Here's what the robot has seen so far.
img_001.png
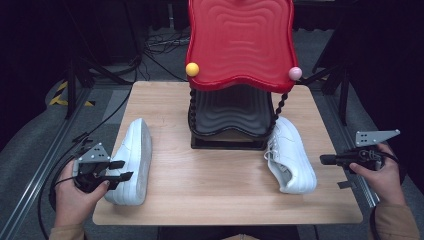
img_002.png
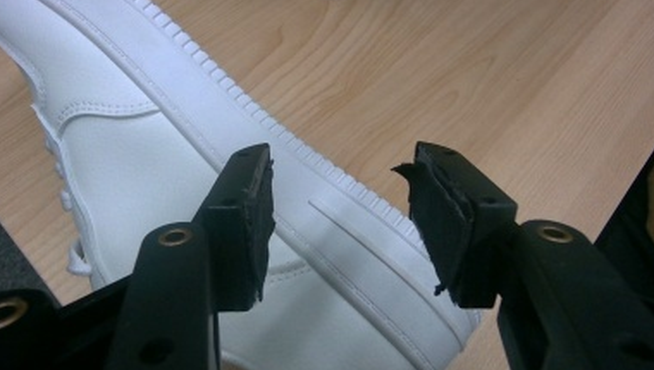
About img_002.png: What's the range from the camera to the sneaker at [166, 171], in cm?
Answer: 15.0 centimetres
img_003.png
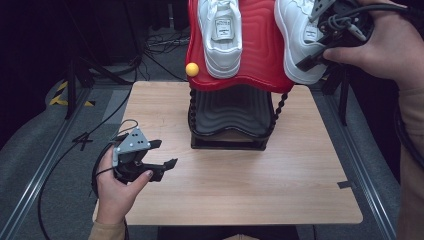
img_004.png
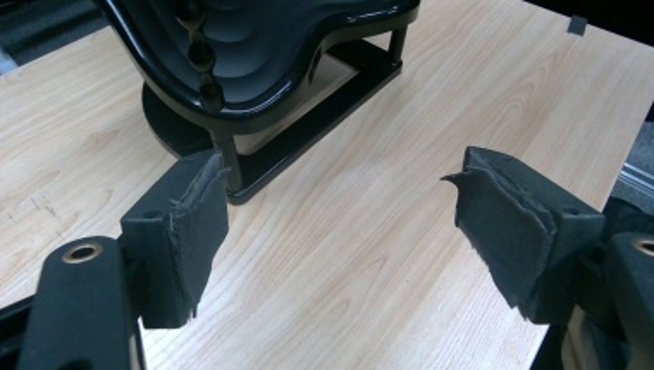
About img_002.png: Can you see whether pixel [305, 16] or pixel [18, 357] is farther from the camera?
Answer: pixel [305, 16]
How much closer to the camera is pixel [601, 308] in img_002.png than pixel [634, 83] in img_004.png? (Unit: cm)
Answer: 39.4 centimetres
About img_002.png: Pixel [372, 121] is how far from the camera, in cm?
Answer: 25.5 centimetres
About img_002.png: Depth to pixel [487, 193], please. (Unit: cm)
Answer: 8.1 centimetres
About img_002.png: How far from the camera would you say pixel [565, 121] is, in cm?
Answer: 26.8 centimetres
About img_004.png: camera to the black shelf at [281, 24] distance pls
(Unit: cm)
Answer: 30.2 centimetres
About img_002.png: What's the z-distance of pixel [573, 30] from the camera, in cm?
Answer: 30.5 centimetres
